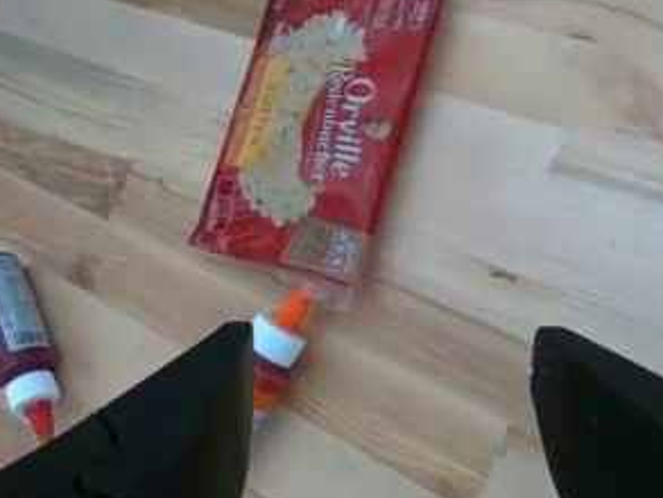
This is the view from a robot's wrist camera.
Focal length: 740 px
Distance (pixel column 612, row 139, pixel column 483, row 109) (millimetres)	62
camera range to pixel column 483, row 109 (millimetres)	358
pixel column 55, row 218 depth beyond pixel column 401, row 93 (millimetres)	105
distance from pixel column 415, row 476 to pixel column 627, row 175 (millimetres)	165
